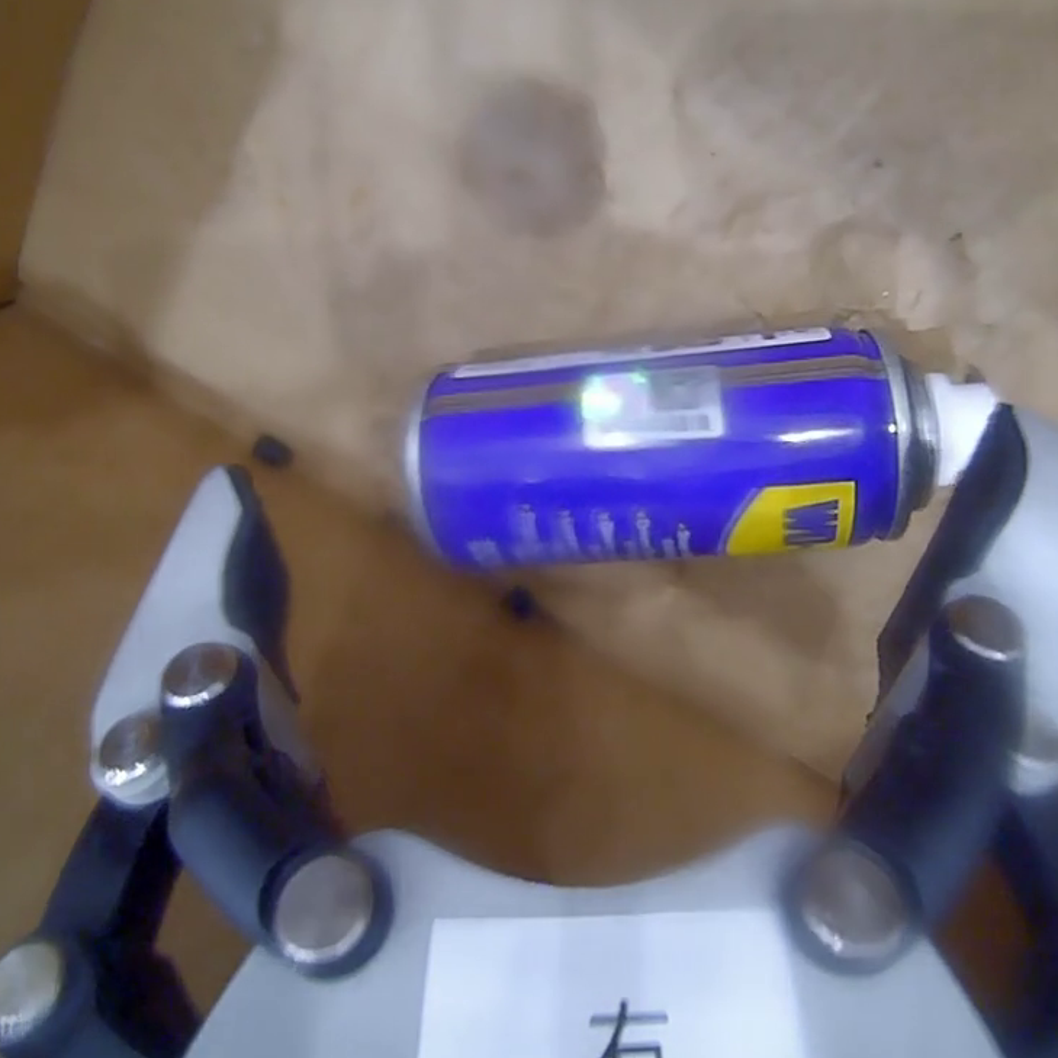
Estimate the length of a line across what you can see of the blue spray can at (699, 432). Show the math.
True size: about 4.1 cm
Edges: (692, 343), (711, 556)
Apparent size = sqrt((711 - 692)^2 + (556 - 343)^2) = 214 px
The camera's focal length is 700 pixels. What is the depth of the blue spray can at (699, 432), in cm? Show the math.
Distance from the camera = focal length * true size / apparent size = 700 * 4.1 / 214 = 13.4 cm
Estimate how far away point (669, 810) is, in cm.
17.5
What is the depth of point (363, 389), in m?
0.175
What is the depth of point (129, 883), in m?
0.069
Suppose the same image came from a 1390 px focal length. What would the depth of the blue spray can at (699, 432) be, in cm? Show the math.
Distance from the camera = focal length * true size / apparent size = 1390 * 4.1 / 214 = 26.6 cm
